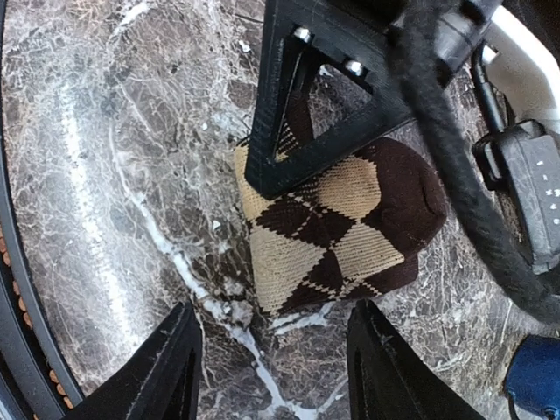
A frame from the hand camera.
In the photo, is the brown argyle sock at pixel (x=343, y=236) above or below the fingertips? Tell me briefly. The brown argyle sock at pixel (x=343, y=236) appears above the fingertips in the photo.
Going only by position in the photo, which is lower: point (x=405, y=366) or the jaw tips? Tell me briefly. In the photo, point (x=405, y=366) appears lower than the jaw tips.
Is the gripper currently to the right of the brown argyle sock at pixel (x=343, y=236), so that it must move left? No.
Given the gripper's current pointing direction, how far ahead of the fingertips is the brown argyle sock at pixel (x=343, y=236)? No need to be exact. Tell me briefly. Approximately 65 mm.
